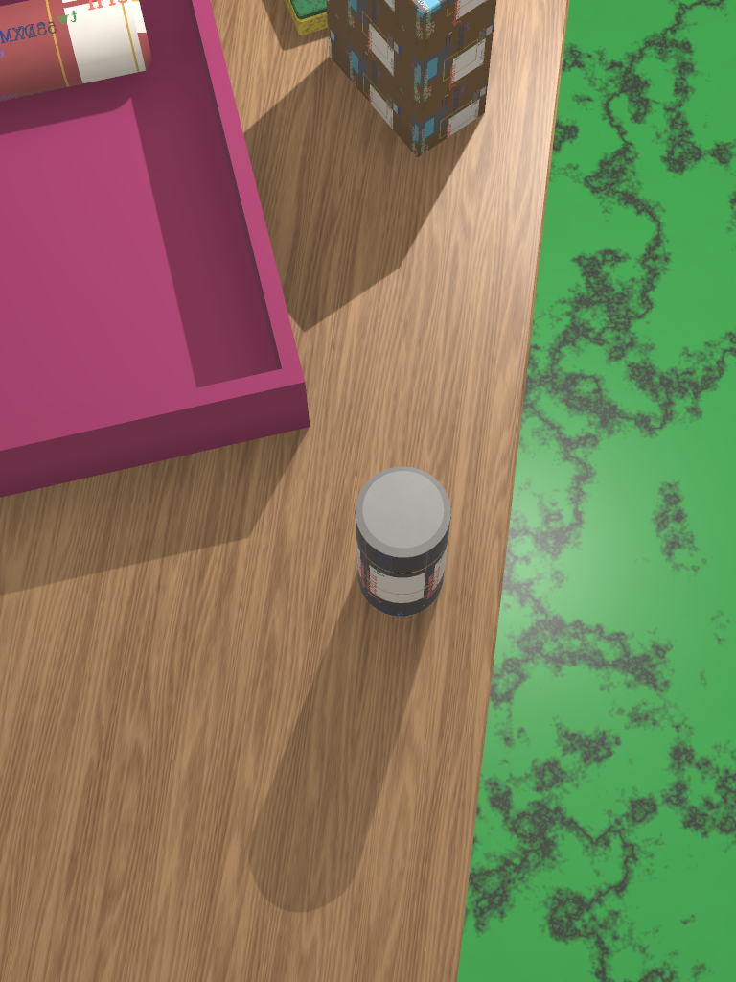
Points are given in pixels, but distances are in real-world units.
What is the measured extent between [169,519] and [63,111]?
305 mm

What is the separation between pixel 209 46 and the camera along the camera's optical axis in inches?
43.82

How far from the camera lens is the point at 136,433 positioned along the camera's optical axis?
3.440 feet

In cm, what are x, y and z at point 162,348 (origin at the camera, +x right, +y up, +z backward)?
(-13.4, 9.3, -112.2)

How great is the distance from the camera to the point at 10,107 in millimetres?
1182

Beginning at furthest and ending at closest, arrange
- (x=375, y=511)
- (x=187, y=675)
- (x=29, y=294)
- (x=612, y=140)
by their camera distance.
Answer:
(x=612, y=140) → (x=29, y=294) → (x=187, y=675) → (x=375, y=511)

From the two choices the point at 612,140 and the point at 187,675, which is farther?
the point at 612,140

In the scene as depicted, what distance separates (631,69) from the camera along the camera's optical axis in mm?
2072

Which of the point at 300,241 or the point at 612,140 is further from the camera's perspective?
the point at 612,140

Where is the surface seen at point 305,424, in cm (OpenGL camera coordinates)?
(-4.0, 4.3, -110.1)

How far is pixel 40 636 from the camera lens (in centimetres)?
106.3

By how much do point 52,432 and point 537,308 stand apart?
3.388 feet

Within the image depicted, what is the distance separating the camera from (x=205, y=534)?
1.083 metres

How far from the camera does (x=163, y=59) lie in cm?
119.4

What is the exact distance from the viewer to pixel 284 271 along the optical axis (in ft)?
3.750

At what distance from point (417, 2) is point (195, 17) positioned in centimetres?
19.3

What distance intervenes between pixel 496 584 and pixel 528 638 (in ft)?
2.570

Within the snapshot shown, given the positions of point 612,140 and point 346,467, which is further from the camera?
point 612,140

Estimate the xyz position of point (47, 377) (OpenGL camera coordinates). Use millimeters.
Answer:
(-208, 74, -1116)

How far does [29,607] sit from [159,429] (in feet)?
0.458

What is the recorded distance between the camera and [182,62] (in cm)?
119.3

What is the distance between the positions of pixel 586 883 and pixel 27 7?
1.052m

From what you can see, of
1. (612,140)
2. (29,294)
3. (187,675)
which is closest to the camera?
(187,675)
